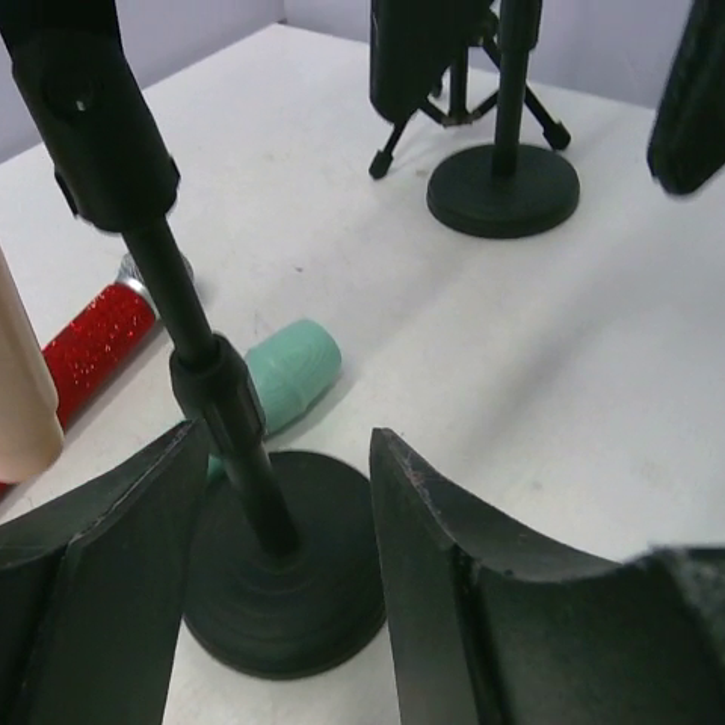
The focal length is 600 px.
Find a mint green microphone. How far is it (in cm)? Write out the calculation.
Location: (296, 363)
Edge pixels: (269, 339), (312, 404)
Apparent size = sqrt((312 - 269)**2 + (404 - 339)**2) = 78 px
Real size ~ 4.3 cm
Distance = focal length * real size / apparent size = 600 * 4.3 / 78 = 33.1 cm
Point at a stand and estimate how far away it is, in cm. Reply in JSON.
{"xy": [286, 603], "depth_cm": 26.4}
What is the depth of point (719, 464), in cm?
28.6
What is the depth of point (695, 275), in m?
0.367
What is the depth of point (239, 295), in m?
0.421
